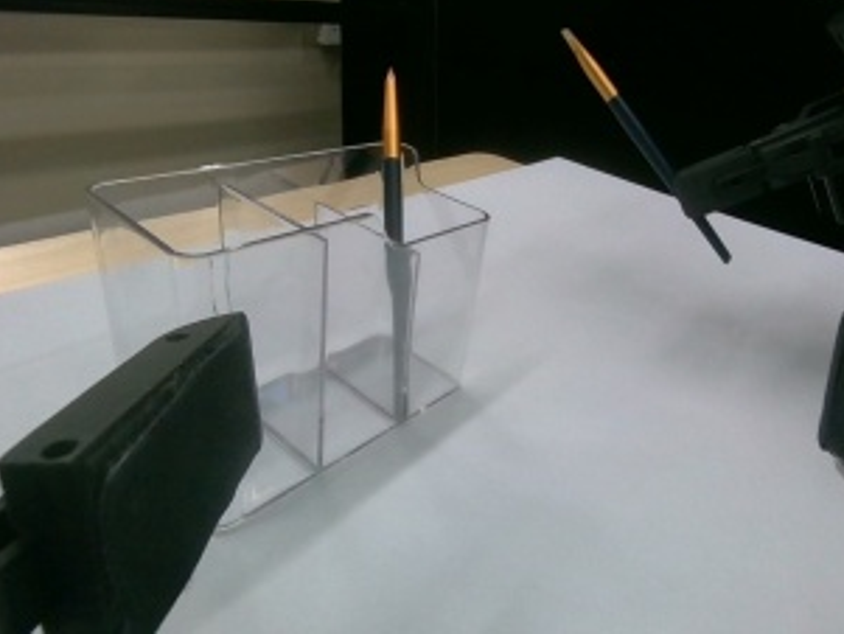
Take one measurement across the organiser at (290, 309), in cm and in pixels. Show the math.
True size ~ 11.8 cm
Opposite edges: (281, 154), (327, 465)
Size in pixels = sqrt((327 - 281)**2 + (465 - 154)**2) = 314 px
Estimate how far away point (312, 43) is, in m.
1.73
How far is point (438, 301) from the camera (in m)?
0.24
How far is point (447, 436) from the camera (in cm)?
25.5
